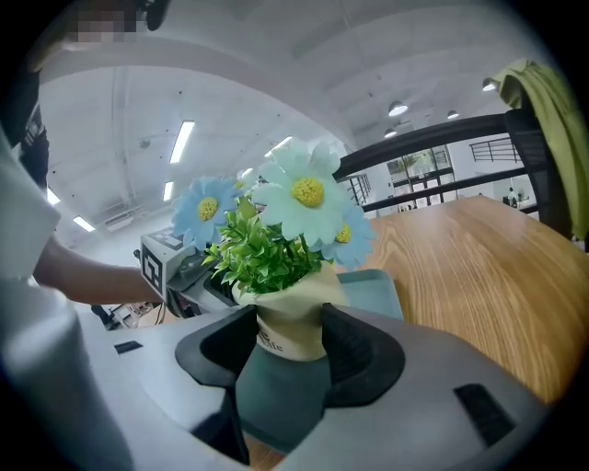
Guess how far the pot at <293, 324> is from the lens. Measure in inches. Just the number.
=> 3.6
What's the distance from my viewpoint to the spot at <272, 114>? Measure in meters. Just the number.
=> 3.210
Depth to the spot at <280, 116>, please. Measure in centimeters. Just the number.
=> 338.7
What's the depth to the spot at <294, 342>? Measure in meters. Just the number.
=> 0.094
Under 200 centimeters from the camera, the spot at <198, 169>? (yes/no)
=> no
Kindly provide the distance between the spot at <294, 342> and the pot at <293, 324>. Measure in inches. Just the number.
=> 0.8
